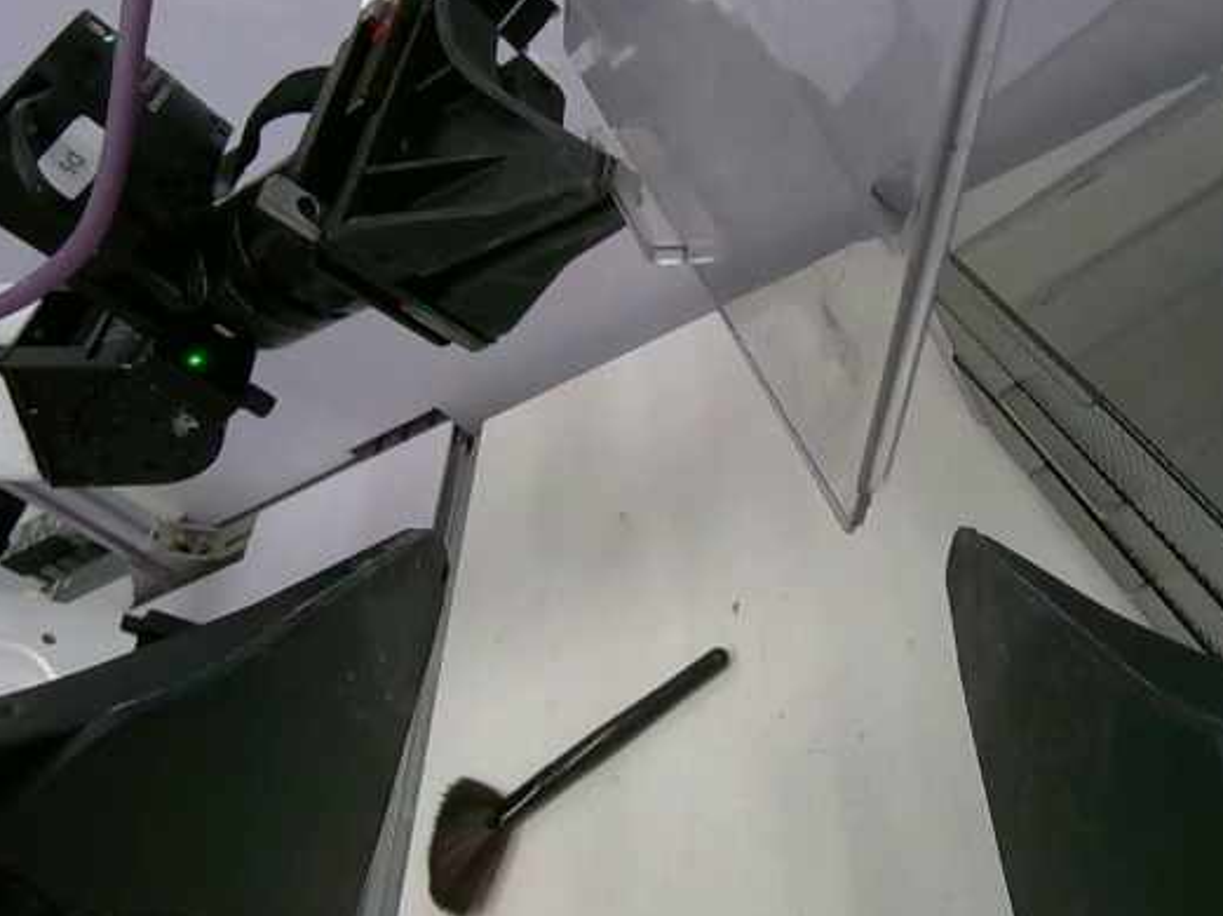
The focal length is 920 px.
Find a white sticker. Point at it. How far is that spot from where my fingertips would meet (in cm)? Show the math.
Where the fingertips would meet: pixel (694, 553), depth ≈ 14.9 cm
White sticker: pixel (66, 156), depth ≈ 27.7 cm
Ahead = object depth − fingertip depth = 27.7 − 14.9 = 12.8 cm
Right of the fingertips ≈ -19.7 cm
Down from the fingertips ≈ -10.6 cm
Distance = √(ahead² + right² + down²) = √(12.8² + (-19.7)² + (-10.6)²) = 25.8 cm
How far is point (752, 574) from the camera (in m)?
0.494
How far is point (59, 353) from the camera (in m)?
0.319
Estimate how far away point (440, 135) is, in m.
0.262
